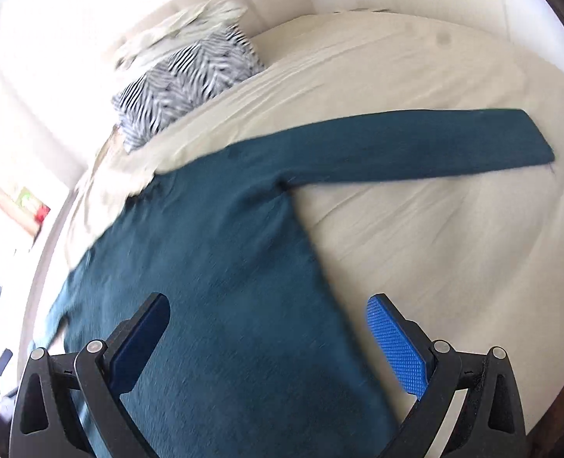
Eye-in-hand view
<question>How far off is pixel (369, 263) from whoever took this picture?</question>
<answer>About 19.8 centimeters.</answer>
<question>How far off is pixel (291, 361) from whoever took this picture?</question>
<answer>About 16.5 centimeters.</answer>
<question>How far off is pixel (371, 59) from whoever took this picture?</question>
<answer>About 43.5 centimeters.</answer>
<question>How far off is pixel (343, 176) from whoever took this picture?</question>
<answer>About 26.2 centimeters.</answer>
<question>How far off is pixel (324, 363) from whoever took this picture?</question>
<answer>About 15.5 centimeters.</answer>
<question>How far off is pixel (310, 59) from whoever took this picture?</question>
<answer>About 56.5 centimeters.</answer>
